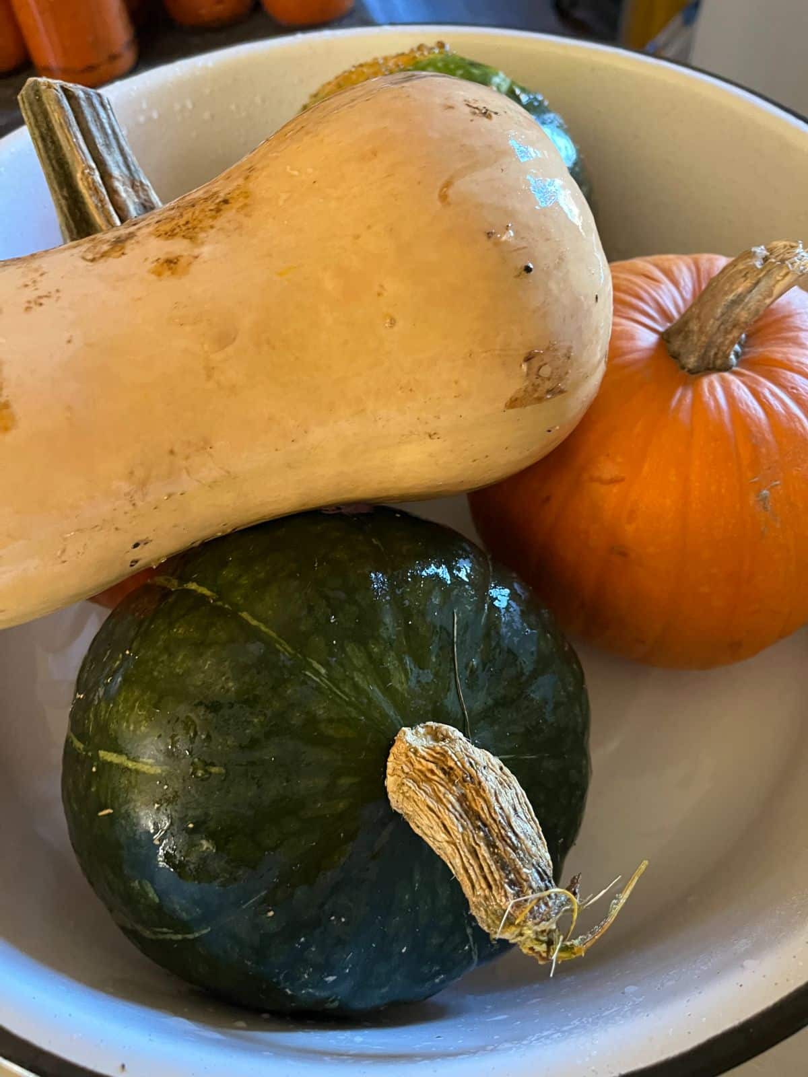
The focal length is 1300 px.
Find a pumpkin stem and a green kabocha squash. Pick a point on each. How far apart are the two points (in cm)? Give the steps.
Pumpkin stem: pixel (488, 840), depth ≈ 37.5 cm
Green kabocha squash: pixel (308, 764), depth ≈ 39.2 cm
Offset across the image ≈ 5.7 cm
Depth offset = 39.2 − 37.5 = 1.7 cm
Distance = √(offset across the image² + depth offset²) = √(5.7² + 1.7²) = 5.9 cm
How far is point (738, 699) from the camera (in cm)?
53.4
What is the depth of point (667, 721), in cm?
53.3
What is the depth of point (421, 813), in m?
0.381
